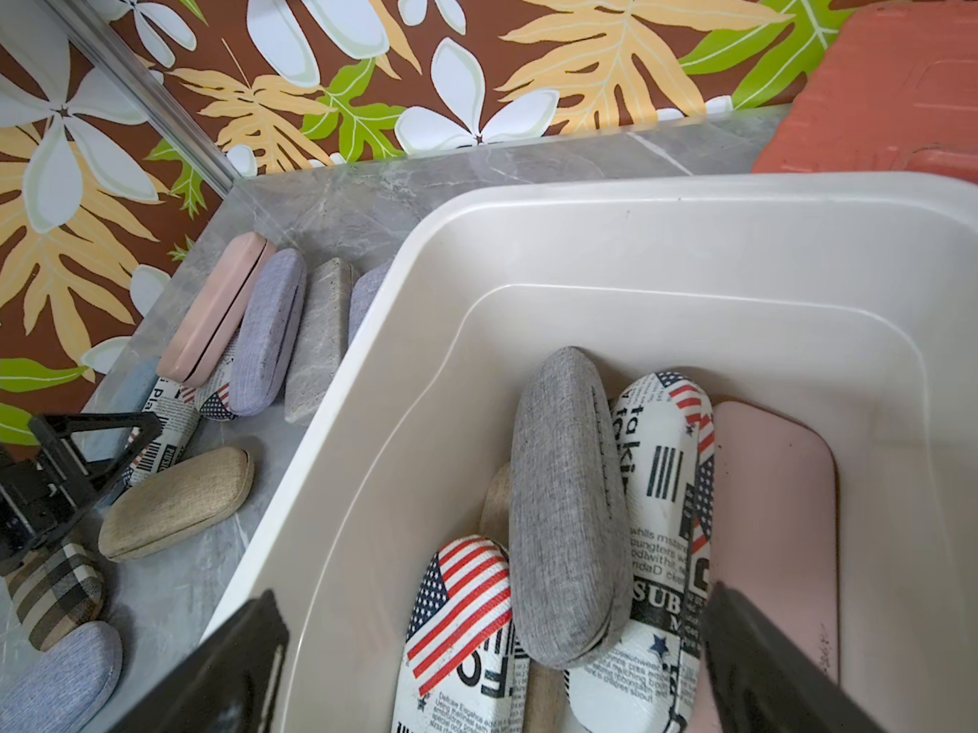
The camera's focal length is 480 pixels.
- What move in the plane perpendicular to the gripper's axis makes the tool tip face the storage box seen at x=871, y=305 head-on (cm)? Format: JSON Use signs: + is right and down.
- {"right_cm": 15, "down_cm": -2}
- What's the camera's distance to the storage box seen at x=871, y=305 (cm)? Format: JSON
- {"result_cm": 18}
